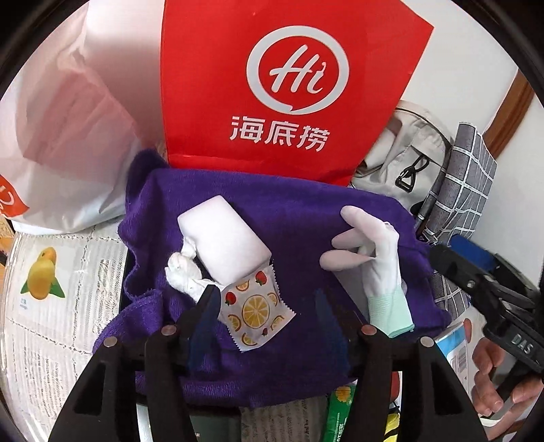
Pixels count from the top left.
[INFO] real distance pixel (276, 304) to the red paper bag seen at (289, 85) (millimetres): 188
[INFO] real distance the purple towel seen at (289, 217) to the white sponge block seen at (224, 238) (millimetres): 94
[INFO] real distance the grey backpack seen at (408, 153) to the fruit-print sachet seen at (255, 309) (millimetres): 282
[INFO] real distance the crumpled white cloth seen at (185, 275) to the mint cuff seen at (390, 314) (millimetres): 206
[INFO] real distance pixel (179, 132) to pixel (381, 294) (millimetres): 260
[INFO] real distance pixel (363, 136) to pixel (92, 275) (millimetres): 319
